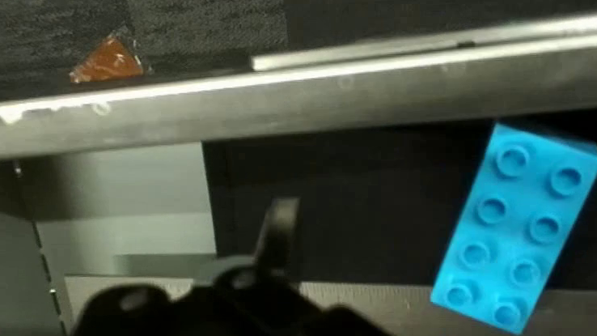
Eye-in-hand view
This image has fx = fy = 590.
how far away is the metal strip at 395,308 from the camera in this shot Approximately 23.5cm.
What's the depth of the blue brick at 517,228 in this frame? Roughly 18.2cm.
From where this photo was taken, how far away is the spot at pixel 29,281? The depth is 29.1cm.
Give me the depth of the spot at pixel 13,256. 28.5cm, roughly.
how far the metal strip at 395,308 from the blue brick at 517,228 Estimated: 7.2cm.
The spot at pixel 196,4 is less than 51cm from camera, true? No.
